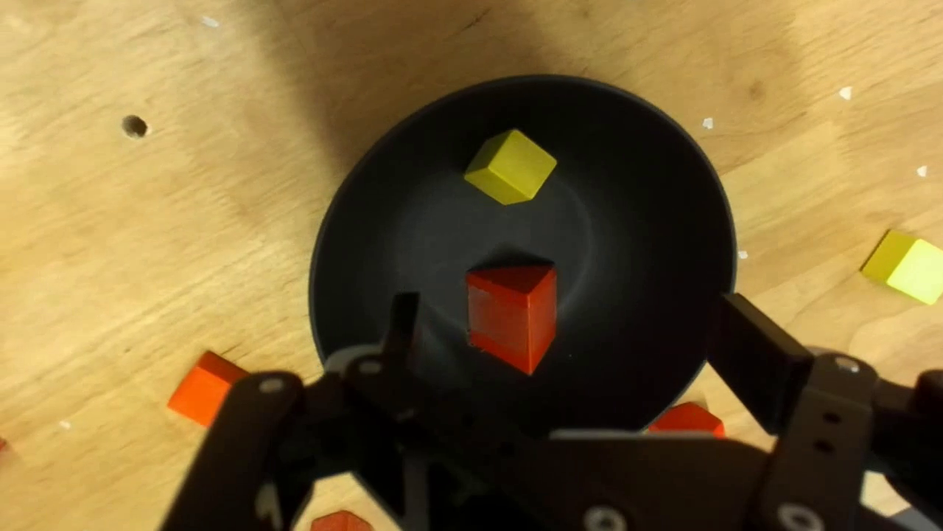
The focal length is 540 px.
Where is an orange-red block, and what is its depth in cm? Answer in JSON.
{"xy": [512, 292], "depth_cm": 24.8}
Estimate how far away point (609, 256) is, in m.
0.28
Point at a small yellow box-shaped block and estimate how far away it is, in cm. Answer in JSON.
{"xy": [512, 167], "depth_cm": 22.9}
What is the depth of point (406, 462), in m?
0.10
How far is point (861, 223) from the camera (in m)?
0.30
